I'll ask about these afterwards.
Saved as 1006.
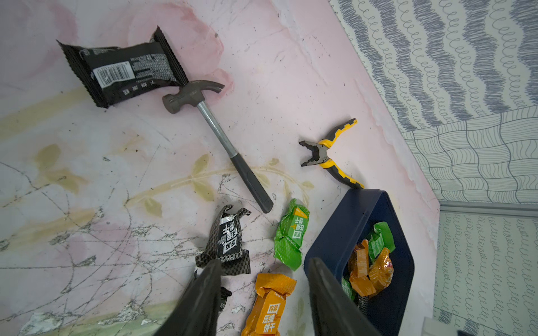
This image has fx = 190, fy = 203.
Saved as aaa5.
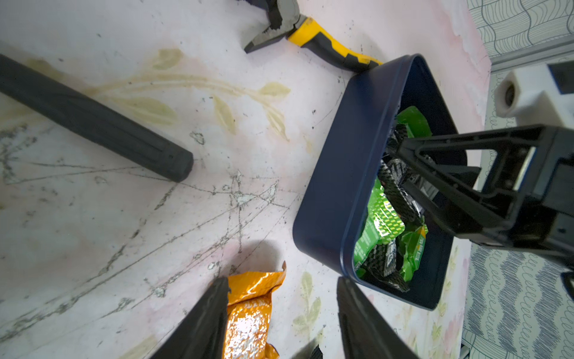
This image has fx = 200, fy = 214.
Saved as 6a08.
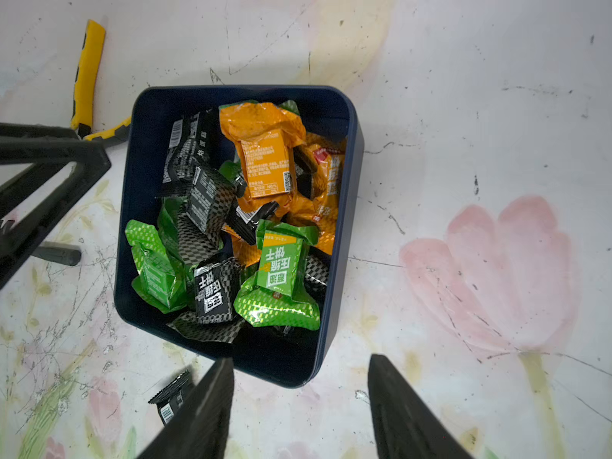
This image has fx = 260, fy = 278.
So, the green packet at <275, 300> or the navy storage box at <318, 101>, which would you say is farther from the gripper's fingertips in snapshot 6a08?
the navy storage box
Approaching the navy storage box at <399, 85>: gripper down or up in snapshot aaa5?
up
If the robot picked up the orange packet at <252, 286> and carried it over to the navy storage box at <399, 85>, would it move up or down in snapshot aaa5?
up
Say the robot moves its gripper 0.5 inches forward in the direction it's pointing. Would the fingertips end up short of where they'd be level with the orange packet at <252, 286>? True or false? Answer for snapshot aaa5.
true
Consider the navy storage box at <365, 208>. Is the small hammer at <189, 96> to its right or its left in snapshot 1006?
left
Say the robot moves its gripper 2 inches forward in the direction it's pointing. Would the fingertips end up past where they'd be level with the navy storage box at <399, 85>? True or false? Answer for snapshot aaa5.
false
